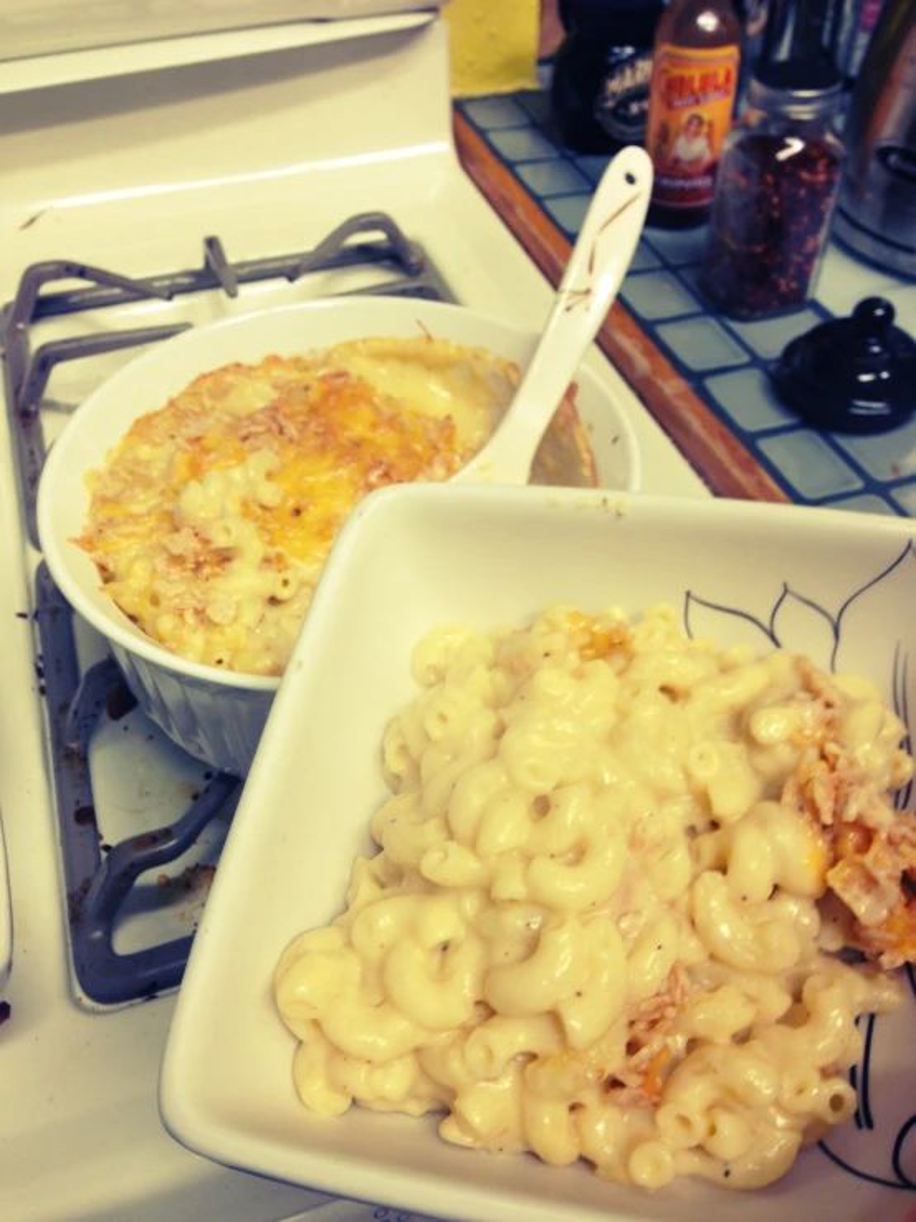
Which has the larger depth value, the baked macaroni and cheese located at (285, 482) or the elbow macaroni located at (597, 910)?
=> The baked macaroni and cheese
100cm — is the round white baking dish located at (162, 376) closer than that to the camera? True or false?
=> True
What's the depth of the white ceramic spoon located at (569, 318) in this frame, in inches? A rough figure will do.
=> About 22in
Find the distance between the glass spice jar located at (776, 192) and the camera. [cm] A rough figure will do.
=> About 68cm
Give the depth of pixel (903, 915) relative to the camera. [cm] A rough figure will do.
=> About 39cm
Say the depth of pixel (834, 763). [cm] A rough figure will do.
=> About 40cm
